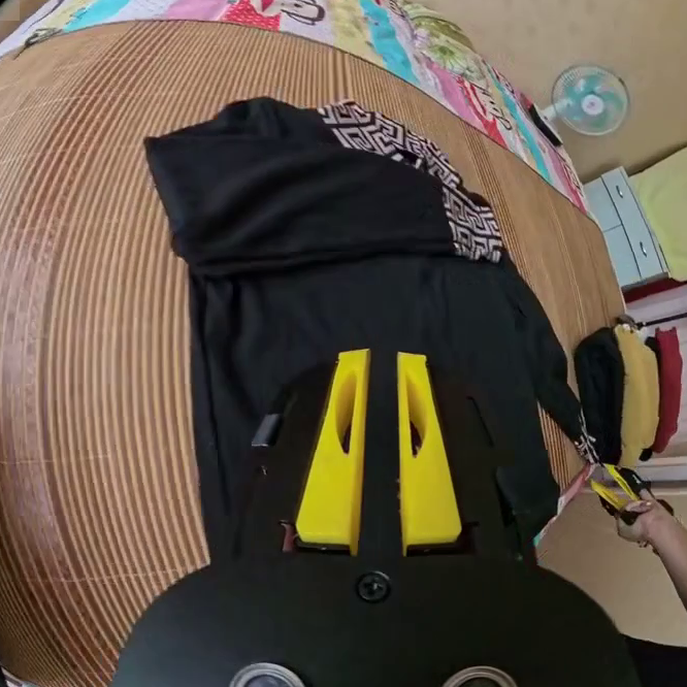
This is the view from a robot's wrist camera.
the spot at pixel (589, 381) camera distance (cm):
51.1
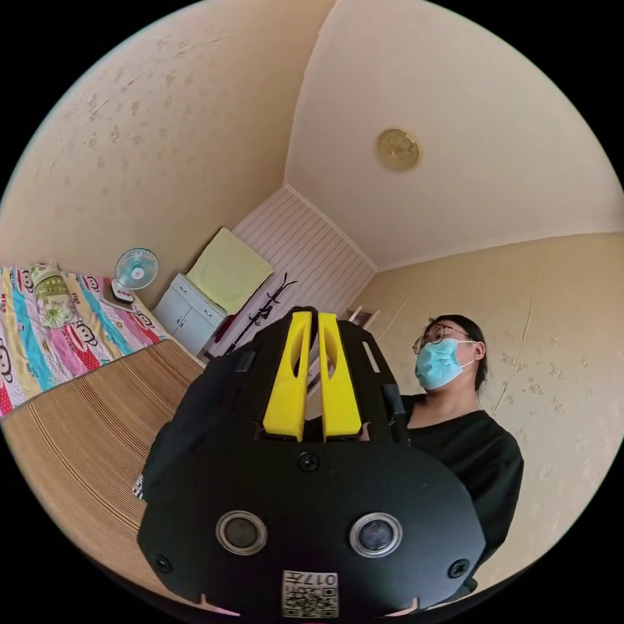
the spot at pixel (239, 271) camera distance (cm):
250.6
